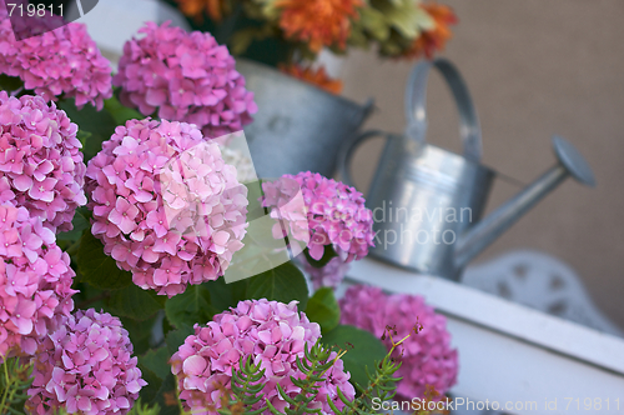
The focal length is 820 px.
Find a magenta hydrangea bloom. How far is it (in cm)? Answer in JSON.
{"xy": [166, 204], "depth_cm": 64.0}
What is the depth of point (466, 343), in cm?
103.2
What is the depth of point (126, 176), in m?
0.645
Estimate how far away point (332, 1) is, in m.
1.019
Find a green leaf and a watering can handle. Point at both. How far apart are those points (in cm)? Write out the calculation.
Green leaf: pixel (356, 350), depth ≈ 77.3 cm
Watering can handle: pixel (461, 100), depth ≈ 116.1 cm
Difference across the image ≈ 33.1 cm
Depth difference = 116.1 - 77.3 = 38.8 cm
Straight-line distance = sqrt(difference across the image^2 + depth difference^2) = sqrt(33.1^2 + 38.8^2) = 51.0 cm
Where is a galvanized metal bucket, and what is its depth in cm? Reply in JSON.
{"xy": [296, 123], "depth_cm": 107.6}
